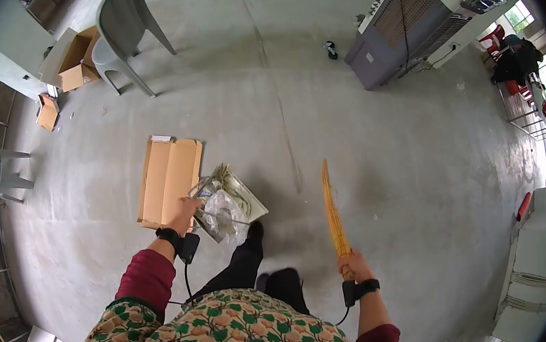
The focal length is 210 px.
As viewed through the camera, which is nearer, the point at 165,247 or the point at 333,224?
the point at 165,247

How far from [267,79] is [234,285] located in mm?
1224

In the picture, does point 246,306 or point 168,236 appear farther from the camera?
point 168,236

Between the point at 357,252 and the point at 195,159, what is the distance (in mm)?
1008

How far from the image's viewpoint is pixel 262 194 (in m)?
1.23

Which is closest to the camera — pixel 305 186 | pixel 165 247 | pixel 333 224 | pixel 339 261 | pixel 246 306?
pixel 246 306

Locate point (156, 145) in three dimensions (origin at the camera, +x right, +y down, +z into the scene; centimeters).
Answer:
(-72.7, -16.8, 117.6)

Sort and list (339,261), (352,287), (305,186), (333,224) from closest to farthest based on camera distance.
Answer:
(352,287) < (339,261) < (333,224) < (305,186)

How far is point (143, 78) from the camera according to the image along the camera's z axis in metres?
1.21

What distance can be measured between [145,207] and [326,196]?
3.503 feet

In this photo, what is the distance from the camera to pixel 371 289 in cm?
40.5

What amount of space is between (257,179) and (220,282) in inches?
29.37

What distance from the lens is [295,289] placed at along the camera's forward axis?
0.62 m

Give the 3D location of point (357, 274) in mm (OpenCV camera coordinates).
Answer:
(228, 269, 476)

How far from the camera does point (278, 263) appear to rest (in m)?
1.16

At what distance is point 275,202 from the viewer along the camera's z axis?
122.4 cm

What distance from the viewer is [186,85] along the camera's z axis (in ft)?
4.09

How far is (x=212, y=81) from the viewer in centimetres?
128.4

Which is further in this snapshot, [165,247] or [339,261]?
[339,261]

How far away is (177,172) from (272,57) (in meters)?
1.01

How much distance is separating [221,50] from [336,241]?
1.41m

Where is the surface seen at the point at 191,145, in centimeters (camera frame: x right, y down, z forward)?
(-48.8, -15.8, 119.4)

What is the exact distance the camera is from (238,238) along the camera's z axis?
0.91m
